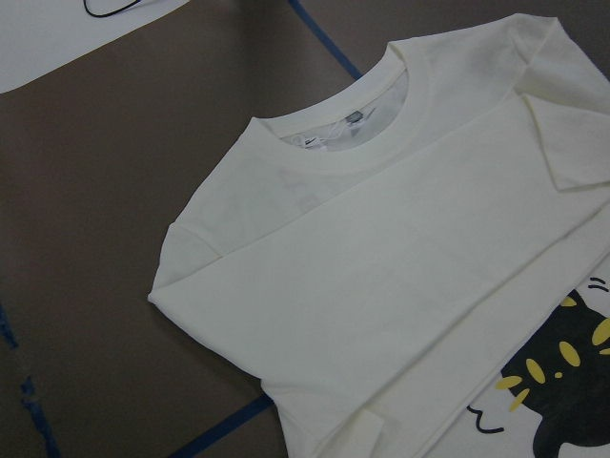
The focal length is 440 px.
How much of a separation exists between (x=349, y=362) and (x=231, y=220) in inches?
6.19

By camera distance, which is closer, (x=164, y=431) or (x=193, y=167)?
(x=164, y=431)

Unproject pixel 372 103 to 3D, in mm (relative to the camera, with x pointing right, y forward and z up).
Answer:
(65, 432, 125)

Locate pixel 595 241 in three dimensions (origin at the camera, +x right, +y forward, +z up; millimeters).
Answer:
(240, 366, -9)

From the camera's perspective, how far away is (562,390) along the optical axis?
32.8 cm

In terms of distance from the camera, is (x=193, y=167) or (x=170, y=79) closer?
(x=193, y=167)

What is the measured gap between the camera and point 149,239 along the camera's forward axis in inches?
15.46

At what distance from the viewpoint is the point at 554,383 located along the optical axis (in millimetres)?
331

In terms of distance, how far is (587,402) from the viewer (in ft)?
1.065

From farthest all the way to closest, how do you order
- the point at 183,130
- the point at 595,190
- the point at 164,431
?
the point at 183,130
the point at 595,190
the point at 164,431

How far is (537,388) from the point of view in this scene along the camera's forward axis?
330 millimetres

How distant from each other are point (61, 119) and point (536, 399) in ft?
1.617

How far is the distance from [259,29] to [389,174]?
0.723ft

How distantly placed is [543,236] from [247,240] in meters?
0.250

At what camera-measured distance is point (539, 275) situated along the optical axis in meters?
0.359

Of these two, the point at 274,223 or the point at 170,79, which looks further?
the point at 170,79

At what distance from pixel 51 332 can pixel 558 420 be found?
0.400 metres

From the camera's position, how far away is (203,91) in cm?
45.0

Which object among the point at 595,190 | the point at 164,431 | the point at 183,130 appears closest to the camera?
the point at 164,431

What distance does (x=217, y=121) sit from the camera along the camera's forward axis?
435 mm

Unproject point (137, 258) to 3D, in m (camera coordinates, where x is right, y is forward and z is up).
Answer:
(-0.146, 0.387, -0.023)

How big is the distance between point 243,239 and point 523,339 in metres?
0.240

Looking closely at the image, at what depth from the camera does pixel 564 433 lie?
31.8cm
